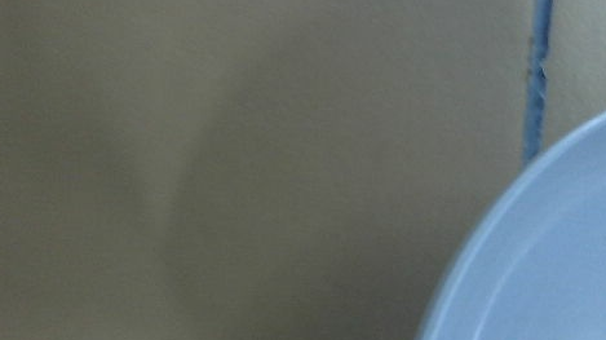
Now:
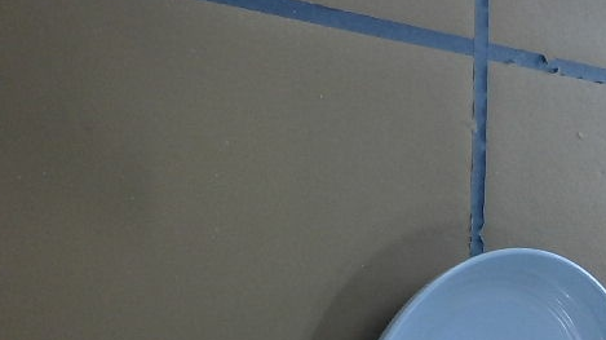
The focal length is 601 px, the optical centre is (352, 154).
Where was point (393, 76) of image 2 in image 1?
out of view
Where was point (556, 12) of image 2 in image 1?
out of view
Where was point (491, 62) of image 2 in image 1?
out of view
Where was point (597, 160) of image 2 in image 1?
out of view
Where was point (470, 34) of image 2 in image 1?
out of view
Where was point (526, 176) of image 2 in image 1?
out of view
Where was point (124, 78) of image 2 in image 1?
out of view
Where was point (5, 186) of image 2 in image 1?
out of view
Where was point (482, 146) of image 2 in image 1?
out of view
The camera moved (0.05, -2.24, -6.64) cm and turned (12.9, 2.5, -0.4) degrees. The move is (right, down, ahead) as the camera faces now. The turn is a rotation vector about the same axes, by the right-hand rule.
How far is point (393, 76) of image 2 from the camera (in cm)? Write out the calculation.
Same point in image 1: out of view, so can't triangulate
Estimated depth ≈ 30.9 cm
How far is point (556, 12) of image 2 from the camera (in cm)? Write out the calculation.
Same point in image 1: out of view, so can't triangulate
Estimated depth ≈ 36.9 cm
